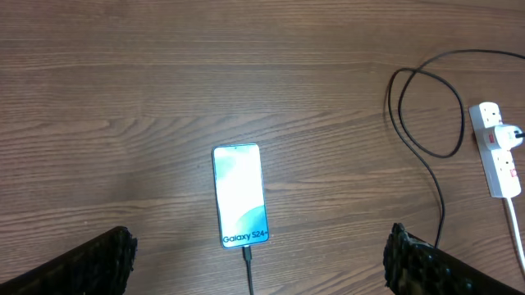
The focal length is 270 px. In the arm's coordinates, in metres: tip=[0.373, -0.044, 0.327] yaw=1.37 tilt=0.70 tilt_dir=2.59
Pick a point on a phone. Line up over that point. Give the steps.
Phone: at (239, 187)
Going straight down, the gripper lands at: (202, 209)
Offset right in the picture ≈ 0.055 m
Offset up in the picture ≈ 0.035 m
Picture right, in the arm's axes = (cos(yaw), sin(yaw)) = (cos(1.37), sin(1.37)) = (0.199, 0.980)
Picture up, in the arm's axes = (-sin(yaw), cos(yaw)) = (-0.980, 0.199)
Move = offset right × picture right + offset up × picture up = 0.055 × (0.199, 0.980) + 0.035 × (-0.980, 0.199) = (-0.023, 0.061) m
Target = tip + move = (0.373, -0.044) + (-0.023, 0.061) = (0.350, 0.017) m
Length of the move = √((-0.023)² + 0.061²) = 0.065 m
Lined up before moving (within 0.02 m)? 0.065 ≥ 0.02, so no
